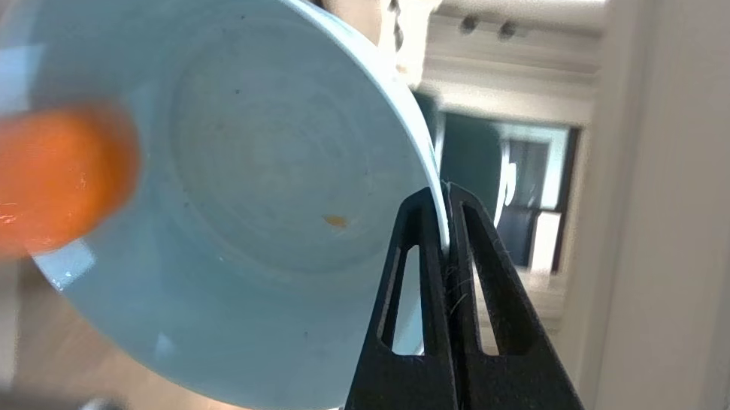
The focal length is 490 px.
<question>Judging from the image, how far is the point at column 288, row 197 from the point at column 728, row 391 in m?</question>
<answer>0.414 m</answer>
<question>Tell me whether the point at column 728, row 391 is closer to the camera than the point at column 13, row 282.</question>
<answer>Yes</answer>
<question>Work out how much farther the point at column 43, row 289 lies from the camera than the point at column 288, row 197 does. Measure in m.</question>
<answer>0.724 m</answer>
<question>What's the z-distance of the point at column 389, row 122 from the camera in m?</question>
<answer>0.140 m</answer>
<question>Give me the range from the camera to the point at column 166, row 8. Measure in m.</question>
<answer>0.127 m</answer>
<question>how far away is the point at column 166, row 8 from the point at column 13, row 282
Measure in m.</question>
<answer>0.874 m</answer>
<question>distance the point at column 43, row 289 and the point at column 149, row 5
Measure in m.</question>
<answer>0.943 m</answer>
